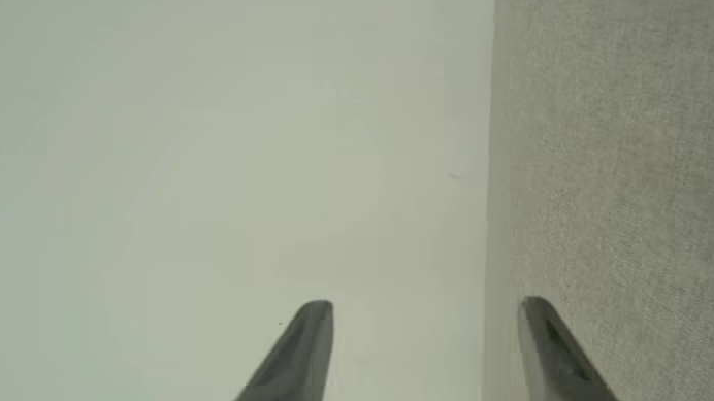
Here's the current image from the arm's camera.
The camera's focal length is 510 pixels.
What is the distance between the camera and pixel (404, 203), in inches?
Approximately 23.6 inches.
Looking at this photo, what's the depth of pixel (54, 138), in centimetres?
58.2 centimetres or so.
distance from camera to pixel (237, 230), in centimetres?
Roughly 60.7 centimetres from the viewpoint.
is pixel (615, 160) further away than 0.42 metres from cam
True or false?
false
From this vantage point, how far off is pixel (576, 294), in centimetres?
About 24.3 centimetres from the camera.
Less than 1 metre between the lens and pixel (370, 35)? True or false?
true
